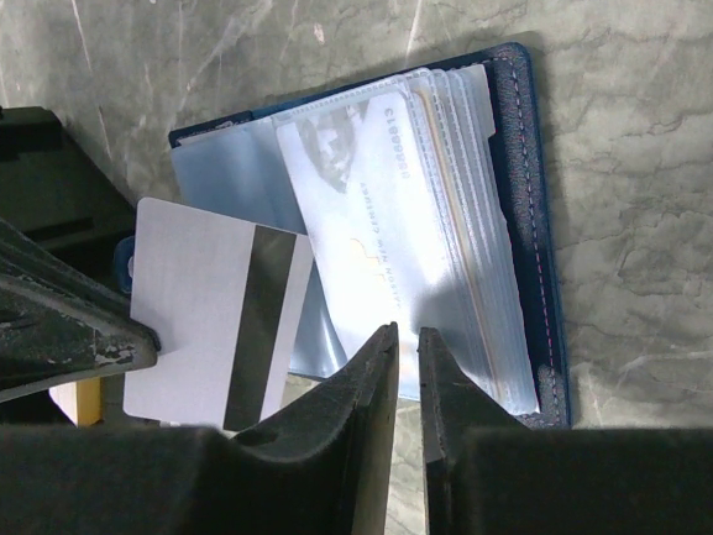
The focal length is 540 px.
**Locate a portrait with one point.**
x=331, y=151

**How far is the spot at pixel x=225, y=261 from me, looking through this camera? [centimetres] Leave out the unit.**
17.8

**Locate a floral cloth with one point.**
Floral cloth not visible.

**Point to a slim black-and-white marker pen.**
Not in this picture.

